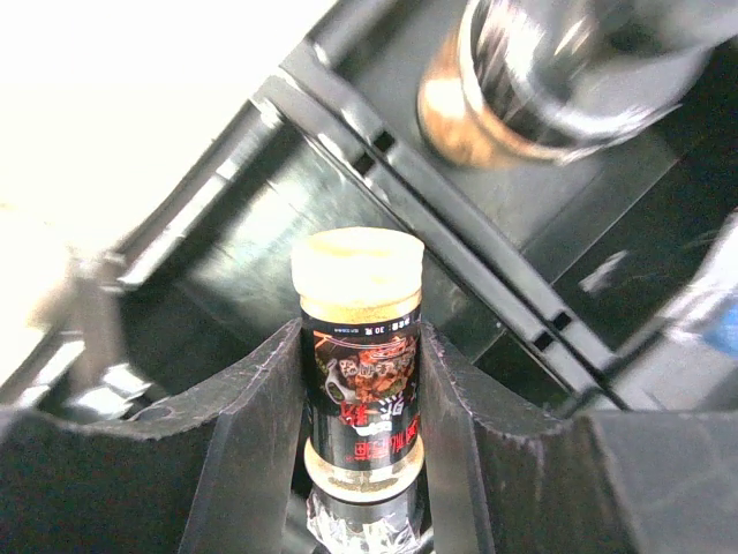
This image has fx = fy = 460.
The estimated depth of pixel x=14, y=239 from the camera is 8.7 inches.
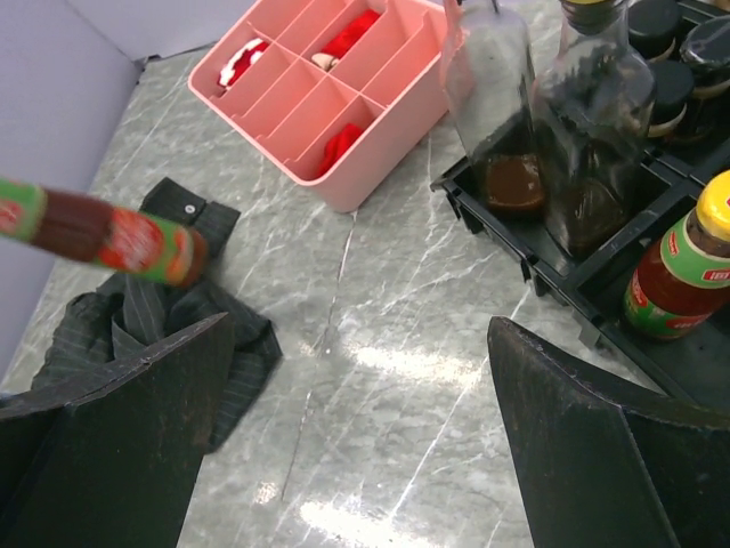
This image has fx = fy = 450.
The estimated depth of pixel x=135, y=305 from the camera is 17.9 inches.
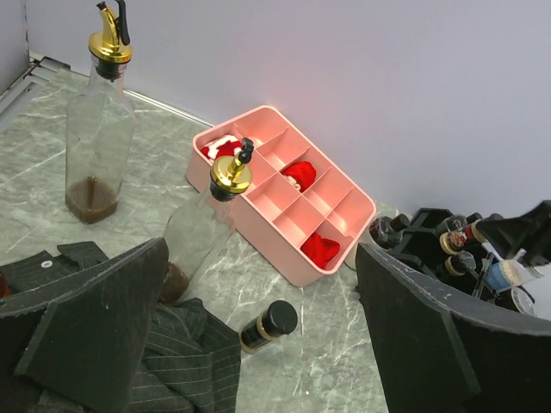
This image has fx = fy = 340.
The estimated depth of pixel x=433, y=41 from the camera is 21.7 inches.
